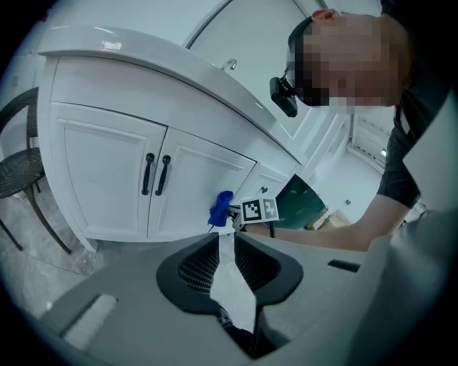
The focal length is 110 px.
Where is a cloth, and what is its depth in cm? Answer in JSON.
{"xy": [220, 208], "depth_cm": 36.8}
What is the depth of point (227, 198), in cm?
37.6
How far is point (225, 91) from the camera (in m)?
0.18
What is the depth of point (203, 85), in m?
0.16
